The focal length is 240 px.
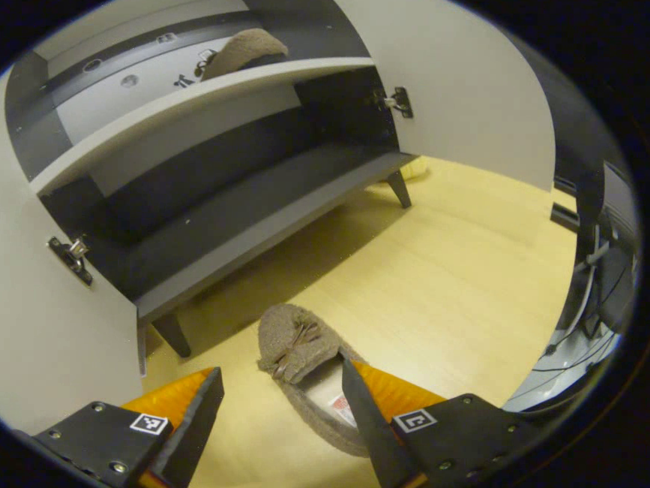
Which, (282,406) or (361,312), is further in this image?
(361,312)

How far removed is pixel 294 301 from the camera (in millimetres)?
343

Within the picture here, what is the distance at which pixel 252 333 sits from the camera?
307 millimetres

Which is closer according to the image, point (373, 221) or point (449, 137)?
point (449, 137)

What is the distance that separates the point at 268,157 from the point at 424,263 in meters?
0.380

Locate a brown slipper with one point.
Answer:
(311, 372)

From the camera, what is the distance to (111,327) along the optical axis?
0.440 feet

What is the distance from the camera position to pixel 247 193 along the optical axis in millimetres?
369

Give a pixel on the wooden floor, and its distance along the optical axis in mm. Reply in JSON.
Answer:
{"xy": [468, 277], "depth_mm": 312}

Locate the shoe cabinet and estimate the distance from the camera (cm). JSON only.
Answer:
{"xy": [244, 224], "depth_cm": 29.1}

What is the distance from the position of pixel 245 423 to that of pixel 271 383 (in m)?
0.071

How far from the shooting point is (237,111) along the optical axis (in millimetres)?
380

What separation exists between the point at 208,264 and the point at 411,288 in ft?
0.881

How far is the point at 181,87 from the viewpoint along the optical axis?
1.015 ft

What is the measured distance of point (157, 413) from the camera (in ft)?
0.194

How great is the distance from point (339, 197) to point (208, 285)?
19.6 centimetres

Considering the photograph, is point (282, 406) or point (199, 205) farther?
point (199, 205)

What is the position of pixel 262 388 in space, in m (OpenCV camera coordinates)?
(-0.067, 0.202, 0.237)

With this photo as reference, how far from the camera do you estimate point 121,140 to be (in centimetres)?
16.2

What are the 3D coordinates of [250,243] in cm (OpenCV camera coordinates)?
(-8.3, -0.1, 25.6)
